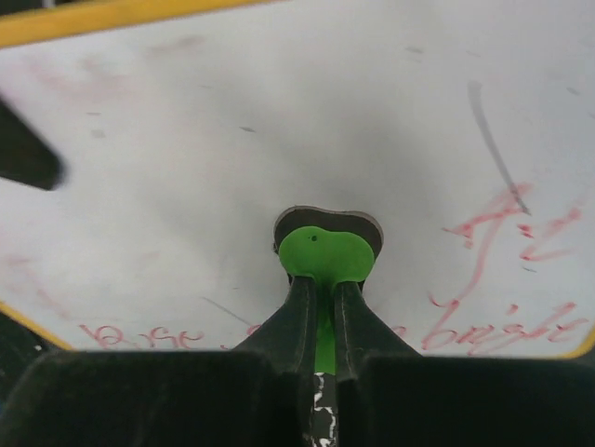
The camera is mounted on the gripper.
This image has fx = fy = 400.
**Question:** Tell me which of the point at column 435, row 344 and the point at column 569, row 148 sits nearer to the lens.
(1) the point at column 435, row 344
(2) the point at column 569, row 148
**Answer:** 2

**Question:** Tell me which of the point at column 354, row 231 and the point at column 4, row 352 sits nearer to the lens.
(1) the point at column 354, row 231
(2) the point at column 4, row 352
**Answer:** 1

**Question:** Tell me which of the point at column 427, row 63 and the point at column 93, row 119 sits nearer to the lens.
(1) the point at column 427, row 63
(2) the point at column 93, row 119
**Answer:** 1

